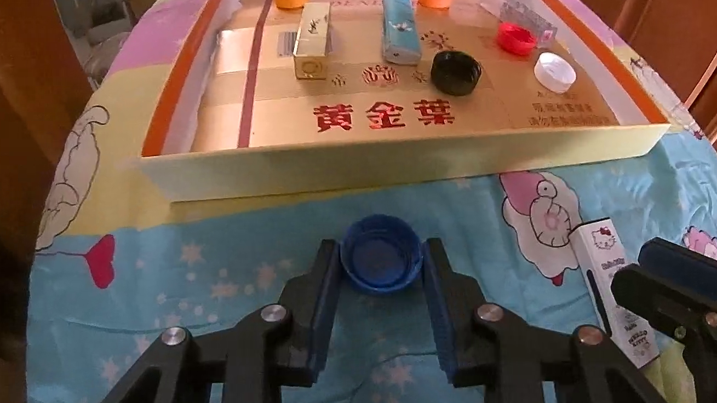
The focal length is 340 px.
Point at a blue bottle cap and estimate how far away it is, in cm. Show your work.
Pixel: (381, 260)
Opposite edges: (382, 214), (382, 295)
Size in the image = 295 - 214 = 81 px
True size ~ 3.0 cm
Distance = focal length * true size / size in the image = 340 * 3.0 / 81 = 12.6 cm
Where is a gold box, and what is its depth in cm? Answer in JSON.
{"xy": [311, 42], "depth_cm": 18.2}
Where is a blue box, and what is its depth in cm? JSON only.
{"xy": [399, 33], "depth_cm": 20.5}
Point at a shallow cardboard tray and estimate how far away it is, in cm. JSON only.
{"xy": [386, 162], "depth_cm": 13.7}
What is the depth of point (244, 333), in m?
0.069
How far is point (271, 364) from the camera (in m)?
0.064
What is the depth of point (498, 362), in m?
0.062
